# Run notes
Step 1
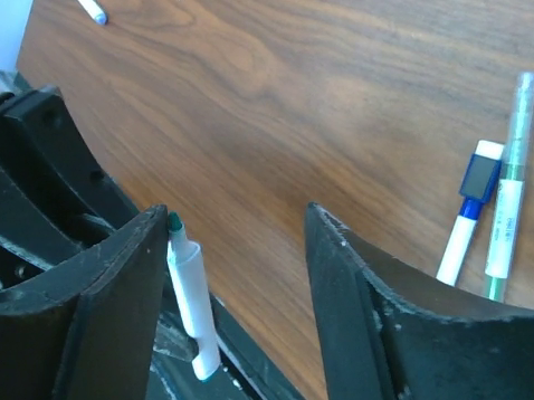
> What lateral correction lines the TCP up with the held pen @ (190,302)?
17 mm left
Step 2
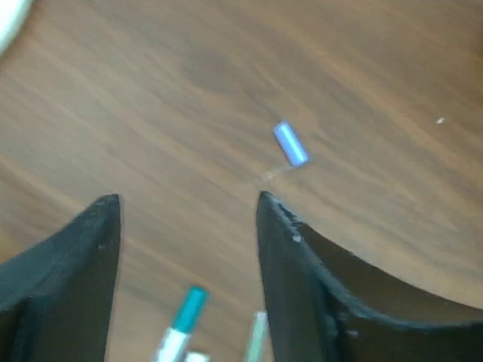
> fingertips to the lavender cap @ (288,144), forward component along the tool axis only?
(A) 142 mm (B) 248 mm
A
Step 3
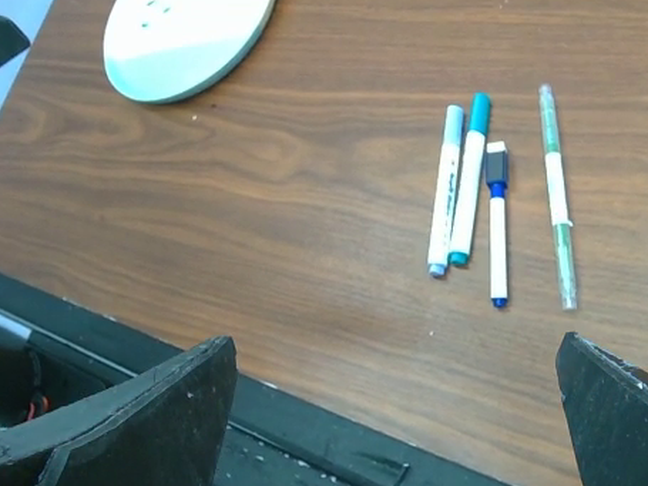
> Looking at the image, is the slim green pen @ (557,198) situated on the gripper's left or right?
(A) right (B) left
A
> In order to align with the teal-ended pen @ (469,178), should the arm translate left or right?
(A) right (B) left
A
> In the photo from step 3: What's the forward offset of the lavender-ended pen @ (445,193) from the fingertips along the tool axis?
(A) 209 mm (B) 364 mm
A
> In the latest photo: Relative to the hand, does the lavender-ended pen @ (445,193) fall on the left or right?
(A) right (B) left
A
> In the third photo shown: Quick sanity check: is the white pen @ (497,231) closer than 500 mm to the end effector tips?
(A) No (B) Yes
B
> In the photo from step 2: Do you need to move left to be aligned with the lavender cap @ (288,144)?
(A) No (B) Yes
A
